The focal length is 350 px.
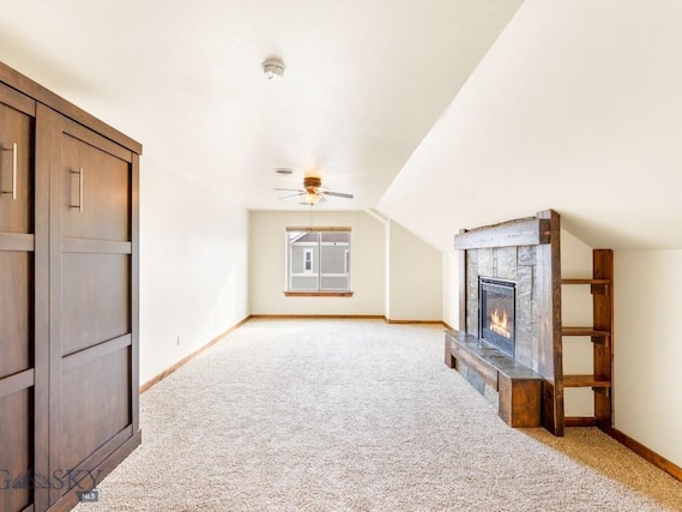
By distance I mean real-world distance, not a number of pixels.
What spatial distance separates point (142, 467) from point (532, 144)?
10.3 feet

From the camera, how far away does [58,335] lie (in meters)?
1.77

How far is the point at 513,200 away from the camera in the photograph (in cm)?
293

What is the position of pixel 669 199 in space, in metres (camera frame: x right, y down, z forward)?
(1.72, -0.30, 1.85)

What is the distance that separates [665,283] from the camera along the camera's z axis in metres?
2.31

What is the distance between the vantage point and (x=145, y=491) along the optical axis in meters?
2.00

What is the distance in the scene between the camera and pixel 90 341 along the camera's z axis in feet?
6.62

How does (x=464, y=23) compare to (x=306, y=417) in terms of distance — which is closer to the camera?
(x=464, y=23)

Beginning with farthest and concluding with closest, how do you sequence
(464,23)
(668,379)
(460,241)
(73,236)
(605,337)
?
(460,241) → (605,337) → (668,379) → (73,236) → (464,23)

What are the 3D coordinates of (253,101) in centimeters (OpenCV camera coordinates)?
(-56, -99, 225)

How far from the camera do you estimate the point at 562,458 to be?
2.36 metres

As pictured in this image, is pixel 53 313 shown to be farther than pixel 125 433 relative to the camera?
No

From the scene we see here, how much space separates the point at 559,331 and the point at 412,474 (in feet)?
4.96

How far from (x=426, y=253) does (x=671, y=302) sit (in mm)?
4795

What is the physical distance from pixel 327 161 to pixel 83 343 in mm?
2574

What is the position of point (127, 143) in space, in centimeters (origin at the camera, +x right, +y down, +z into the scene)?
(-140, -74, 232)

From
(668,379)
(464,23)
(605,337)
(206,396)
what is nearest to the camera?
(464,23)

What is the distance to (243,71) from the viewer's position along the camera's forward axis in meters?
1.89

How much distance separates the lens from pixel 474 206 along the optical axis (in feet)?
11.8

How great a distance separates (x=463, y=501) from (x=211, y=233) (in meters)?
4.63

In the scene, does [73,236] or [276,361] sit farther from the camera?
[276,361]

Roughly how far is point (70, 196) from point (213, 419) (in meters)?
2.00

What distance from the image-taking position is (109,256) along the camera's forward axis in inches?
85.7
